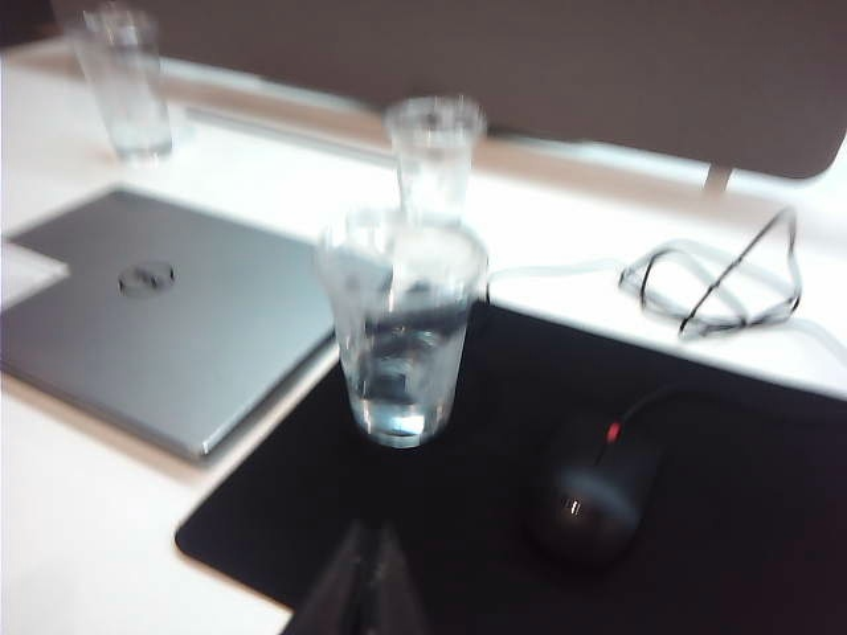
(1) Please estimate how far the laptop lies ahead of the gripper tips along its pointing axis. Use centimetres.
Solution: 31.5 cm
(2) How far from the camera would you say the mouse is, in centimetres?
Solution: 32.2 cm
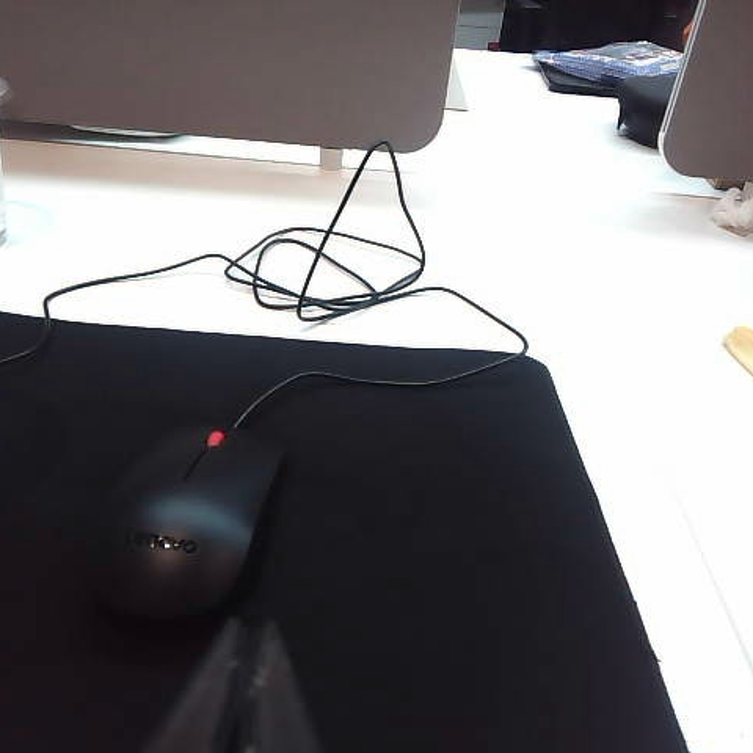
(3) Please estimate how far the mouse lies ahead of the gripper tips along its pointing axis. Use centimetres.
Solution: 13.5 cm
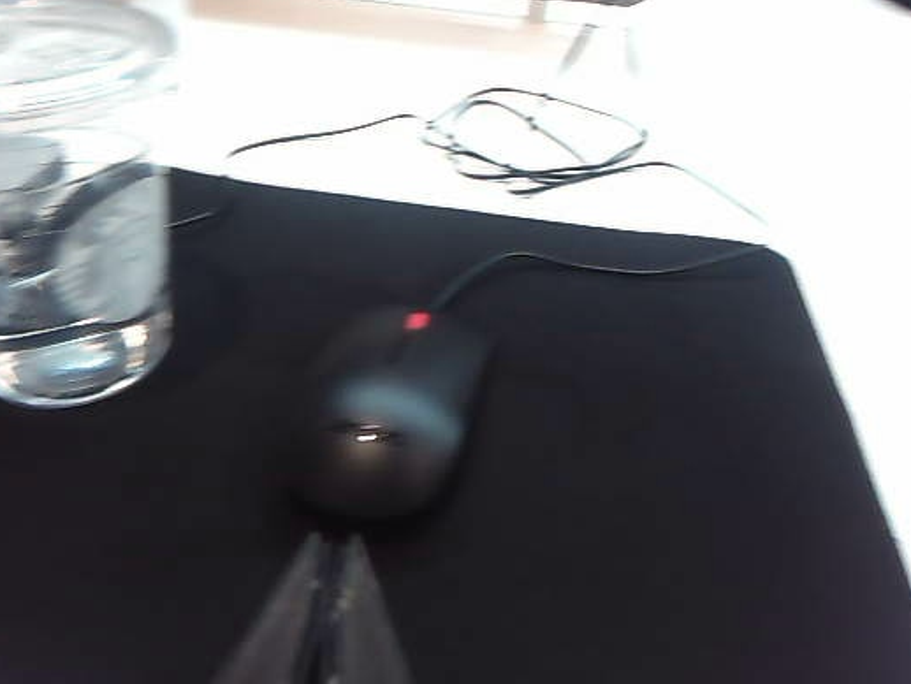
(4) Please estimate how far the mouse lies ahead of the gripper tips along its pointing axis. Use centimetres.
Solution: 12.6 cm
